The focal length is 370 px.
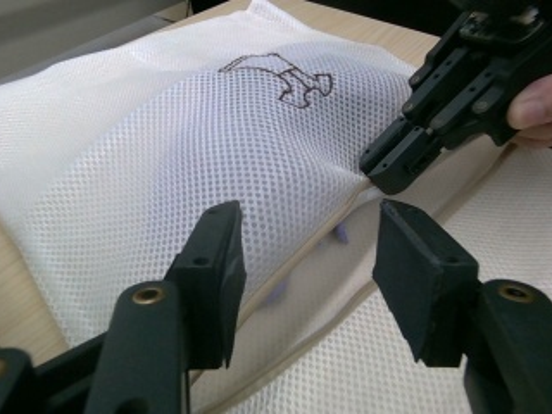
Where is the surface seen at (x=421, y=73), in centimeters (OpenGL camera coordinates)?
(9.4, 8.6, -24.1)

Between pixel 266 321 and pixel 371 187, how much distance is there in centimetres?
10.8

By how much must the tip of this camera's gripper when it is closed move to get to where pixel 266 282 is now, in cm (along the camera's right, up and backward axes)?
(-1.5, -3.2, -8.1)

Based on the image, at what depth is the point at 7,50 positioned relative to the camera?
1223 millimetres

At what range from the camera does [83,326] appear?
0.634 feet

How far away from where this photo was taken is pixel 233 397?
17.0 cm

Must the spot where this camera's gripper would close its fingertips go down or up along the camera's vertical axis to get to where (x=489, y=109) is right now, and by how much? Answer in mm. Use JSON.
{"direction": "up", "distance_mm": 57}

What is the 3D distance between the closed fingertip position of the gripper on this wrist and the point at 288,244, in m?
0.09

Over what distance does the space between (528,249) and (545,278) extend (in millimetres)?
21

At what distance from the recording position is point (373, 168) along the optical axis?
226 mm

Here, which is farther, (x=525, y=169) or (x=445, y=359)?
(x=525, y=169)

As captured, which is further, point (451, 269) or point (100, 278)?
point (100, 278)

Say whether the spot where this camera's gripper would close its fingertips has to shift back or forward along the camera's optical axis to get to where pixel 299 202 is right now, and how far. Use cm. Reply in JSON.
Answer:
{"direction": "forward", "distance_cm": 8.9}

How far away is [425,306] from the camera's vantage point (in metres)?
0.08

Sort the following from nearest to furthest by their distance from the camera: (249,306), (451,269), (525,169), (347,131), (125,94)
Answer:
(451,269), (249,306), (347,131), (525,169), (125,94)

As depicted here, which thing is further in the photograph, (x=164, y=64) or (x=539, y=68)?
(x=164, y=64)

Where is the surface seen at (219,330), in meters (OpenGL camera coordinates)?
(-0.011, -0.024, -0.073)

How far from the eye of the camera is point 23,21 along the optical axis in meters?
1.22

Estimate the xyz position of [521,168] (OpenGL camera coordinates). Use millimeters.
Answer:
(187, 29, -283)

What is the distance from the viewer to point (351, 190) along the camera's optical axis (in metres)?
0.22

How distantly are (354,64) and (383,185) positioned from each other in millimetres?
99

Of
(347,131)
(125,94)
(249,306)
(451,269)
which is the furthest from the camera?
(125,94)

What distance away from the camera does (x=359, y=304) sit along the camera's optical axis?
0.21m

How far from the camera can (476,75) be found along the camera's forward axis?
0.729 feet

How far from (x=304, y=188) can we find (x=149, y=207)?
8.6cm

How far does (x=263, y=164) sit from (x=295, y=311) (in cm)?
8.0

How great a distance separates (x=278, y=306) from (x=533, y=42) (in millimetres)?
187
